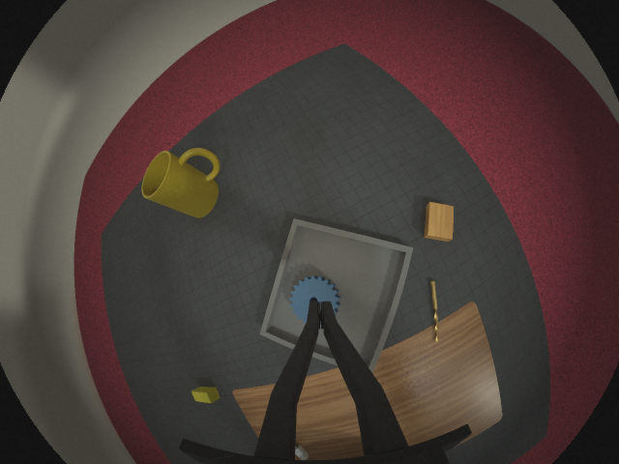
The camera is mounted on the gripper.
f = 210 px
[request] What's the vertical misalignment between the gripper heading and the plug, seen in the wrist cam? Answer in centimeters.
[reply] Down: 23.4 centimetres.
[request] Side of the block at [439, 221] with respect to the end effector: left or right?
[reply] Right.
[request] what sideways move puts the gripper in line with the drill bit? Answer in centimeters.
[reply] Right: 12.1 centimetres.
